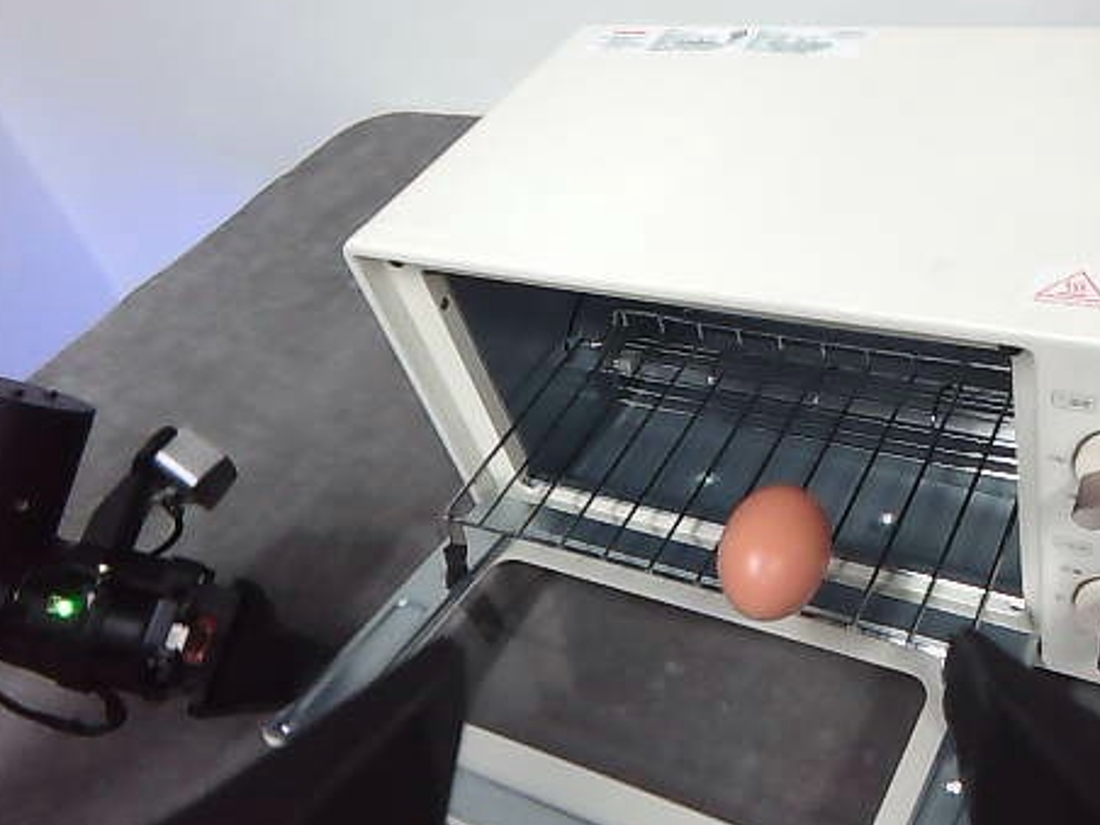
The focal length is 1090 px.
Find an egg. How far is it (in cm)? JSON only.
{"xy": [772, 553], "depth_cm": 43.6}
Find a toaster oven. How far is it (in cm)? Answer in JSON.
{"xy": [952, 281], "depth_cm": 36.4}
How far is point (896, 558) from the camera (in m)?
0.470
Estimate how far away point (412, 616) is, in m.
0.575
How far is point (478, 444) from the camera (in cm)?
54.1
